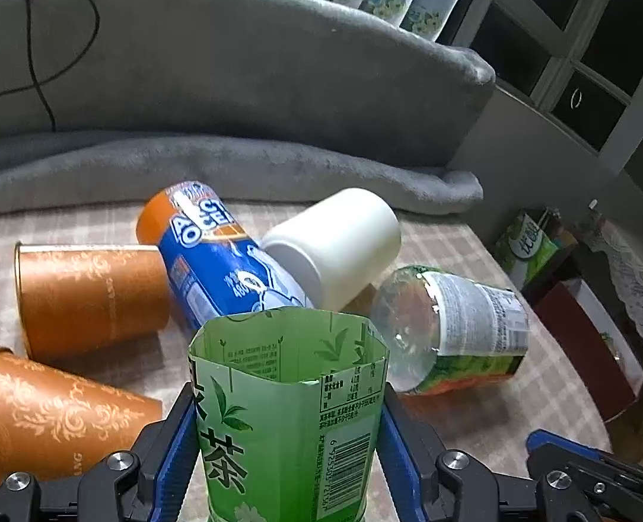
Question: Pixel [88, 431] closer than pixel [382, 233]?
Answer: Yes

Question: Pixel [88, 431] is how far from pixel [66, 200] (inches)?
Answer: 8.7

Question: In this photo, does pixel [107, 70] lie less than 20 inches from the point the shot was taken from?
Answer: Yes

